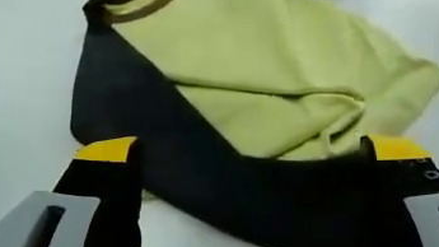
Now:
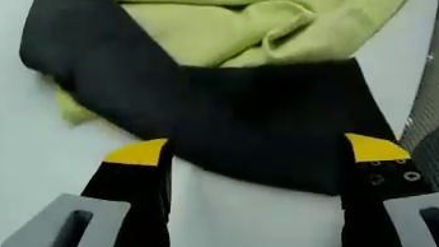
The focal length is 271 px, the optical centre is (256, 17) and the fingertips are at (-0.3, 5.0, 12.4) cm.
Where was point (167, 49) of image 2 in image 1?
[226, 137]
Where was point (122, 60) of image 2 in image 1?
[181, 144]
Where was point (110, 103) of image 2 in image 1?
[166, 184]
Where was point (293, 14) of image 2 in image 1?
[347, 108]
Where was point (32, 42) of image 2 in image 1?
[84, 117]
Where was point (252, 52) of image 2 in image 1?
[310, 146]
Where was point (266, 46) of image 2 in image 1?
[325, 142]
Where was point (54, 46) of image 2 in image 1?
[108, 124]
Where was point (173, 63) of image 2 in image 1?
[234, 152]
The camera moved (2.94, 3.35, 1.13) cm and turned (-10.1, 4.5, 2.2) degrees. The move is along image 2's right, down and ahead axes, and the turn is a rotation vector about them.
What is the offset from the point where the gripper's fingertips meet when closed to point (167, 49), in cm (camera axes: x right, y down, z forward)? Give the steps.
Match in image 1: (226, 137)
Lens distortion: large, but it has little effect on this depth
With the camera's turn undone = (226, 137) rotated by (10.1, -4.5, -2.2) degrees = (210, 86)
Parallax in x = 210 − 167 = 43 px
Pixels from centre = 210 − 256 = -46 px
Depth = (focal length × move right − pixels from centre × move ahead) / parallax = (271 × 2.94 − (-46) × 1.13) / 43 = (796.74 − (-51.98)) / 43 = 848.72 / 43 = 19.7 cm
Right of the camera ≈ -6.8 cm
Down from the camera ≈ 2.4 cm
From the fingertips = (right, down, depth) − fingertips = (-6.8, 2.4, 19.7) − (-0.3, 5.0, 12.4) = (-6.5, -2.6, 7.3) cm
Would closing now pinch that exact spot? no
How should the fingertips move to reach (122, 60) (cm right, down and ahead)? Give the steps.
Match in image 1: (181, 144)
Lens distortion: too large to triangulate
Depth ≈ 17.1 cm
Right of the camera ≈ -9.4 cm
Down from the camera ≈ 3.0 cm
From the fingertips = (right, down, depth) − fingertips = (-9.4, 3.0, 17.1) − (-0.3, 5.0, 12.4) = (-9.1, -2.0, 4.7) cm
Would closing now pinch that exact spot? no
